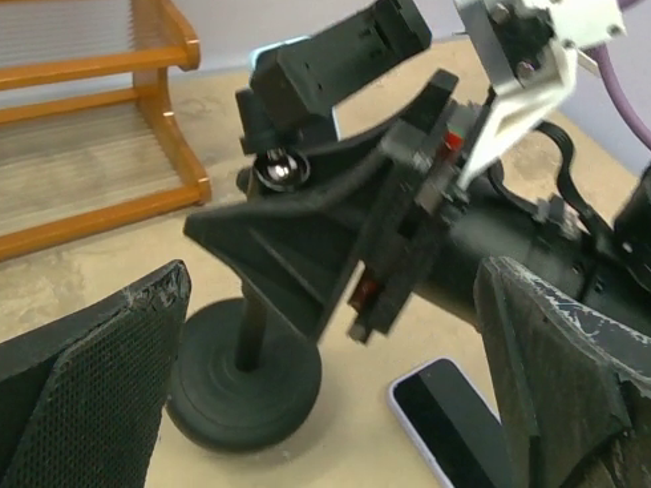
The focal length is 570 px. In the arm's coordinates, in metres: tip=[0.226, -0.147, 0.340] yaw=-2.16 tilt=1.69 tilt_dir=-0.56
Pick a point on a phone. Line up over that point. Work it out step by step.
Phone: at (445, 415)
Where the gripper would land: below the picture
Gap right in the picture ≈ 0.145 m
Gap up in the picture ≈ 0.133 m
Picture right, in the arm's axes = (cos(yaw), sin(yaw)) = (cos(-2.16), sin(-2.16)) = (-0.556, -0.831)
Picture up, in the arm's axes = (-sin(yaw), cos(yaw)) = (0.831, -0.556)
Move = gap right × picture right + gap up × picture up = 0.145 × (-0.556, -0.831) + 0.133 × (0.831, -0.556) = (0.030, -0.194) m
Goal = tip + move = (0.226, -0.147) + (0.030, -0.194) = (0.256, -0.341) m
Length of the move = √(0.030² + (-0.194)²) = 0.196 m
Lined up to begin with (within 0.02 m)? 0.196 ≥ 0.02, so no
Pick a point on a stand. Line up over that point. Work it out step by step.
Stand: at (246, 380)
Where the gripper would land: below the picture
Gap right in the picture ≈ -0.020 m
Gap up in the picture ≈ 0.113 m
Picture right, in the arm's axes = (cos(yaw), sin(yaw)) = (cos(-2.16), sin(-2.16)) = (-0.556, -0.831)
Picture up, in the arm's axes = (-sin(yaw), cos(yaw)) = (0.831, -0.556)
Move = gap right × picture right + gap up × picture up = -0.020 × (-0.556, -0.831) + 0.113 × (0.831, -0.556) = (0.105, -0.046) m
Goal = tip + move = (0.226, -0.147) + (0.105, -0.046) = (0.331, -0.193) m
Length of the move = √(0.105² + (-0.046)²) = 0.115 m
Lined up to begin with (within 0.02 m)? 0.115 ≥ 0.02, so no
